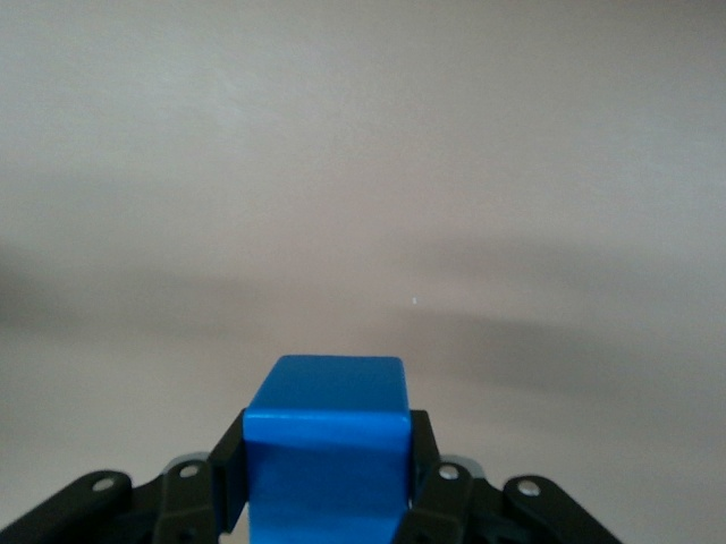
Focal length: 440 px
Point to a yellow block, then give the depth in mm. This image doesn't seem to have a yellow block in it.
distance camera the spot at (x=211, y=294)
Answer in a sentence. The z-distance from the camera to the spot at (x=211, y=294) is 372 millimeters.
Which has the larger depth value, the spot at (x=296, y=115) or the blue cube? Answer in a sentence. Of the spot at (x=296, y=115) and the blue cube, the one farther from the camera is the spot at (x=296, y=115).
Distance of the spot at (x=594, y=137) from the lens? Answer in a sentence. The depth of the spot at (x=594, y=137) is 319 millimeters.
